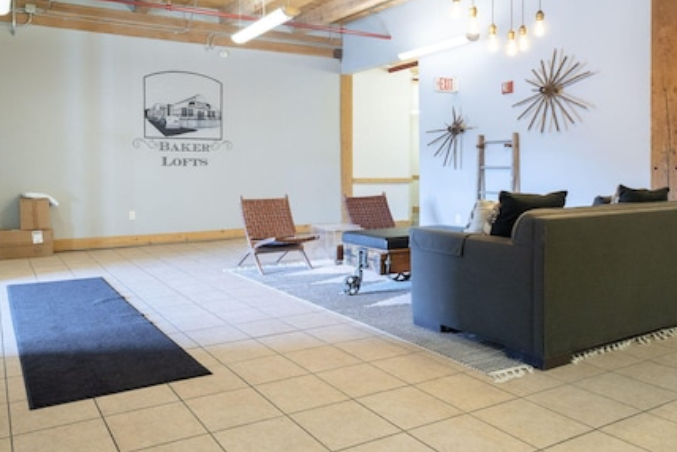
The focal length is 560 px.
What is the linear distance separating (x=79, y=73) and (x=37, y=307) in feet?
13.7

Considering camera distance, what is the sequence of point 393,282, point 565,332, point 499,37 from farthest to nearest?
point 499,37, point 393,282, point 565,332

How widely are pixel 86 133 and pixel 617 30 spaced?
6.36 meters

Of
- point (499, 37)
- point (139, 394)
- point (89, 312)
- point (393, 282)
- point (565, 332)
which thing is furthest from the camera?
point (499, 37)

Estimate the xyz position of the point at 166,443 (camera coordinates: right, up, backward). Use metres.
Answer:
(-0.68, -0.86, -2.20)

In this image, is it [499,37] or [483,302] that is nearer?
[483,302]

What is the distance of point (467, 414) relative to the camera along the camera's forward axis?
8.36ft

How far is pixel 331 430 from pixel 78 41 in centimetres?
683

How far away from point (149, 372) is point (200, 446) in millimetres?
911

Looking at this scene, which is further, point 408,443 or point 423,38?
point 423,38

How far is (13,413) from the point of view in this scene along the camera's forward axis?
2.42 m

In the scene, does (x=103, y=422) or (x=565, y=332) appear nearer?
(x=103, y=422)

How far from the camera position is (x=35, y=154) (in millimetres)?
6981

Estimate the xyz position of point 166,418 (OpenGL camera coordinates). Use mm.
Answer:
(-755, -841, -2426)

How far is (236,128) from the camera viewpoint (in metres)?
8.50

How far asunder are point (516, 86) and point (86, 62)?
552cm

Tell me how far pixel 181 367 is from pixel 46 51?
582 centimetres

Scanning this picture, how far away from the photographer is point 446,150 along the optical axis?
7531mm

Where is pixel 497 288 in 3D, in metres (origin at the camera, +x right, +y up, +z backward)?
(0.89, -0.35, -3.28)

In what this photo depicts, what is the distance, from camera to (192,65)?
807cm

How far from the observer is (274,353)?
3332mm

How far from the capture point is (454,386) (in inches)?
113

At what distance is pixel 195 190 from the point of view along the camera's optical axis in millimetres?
8171
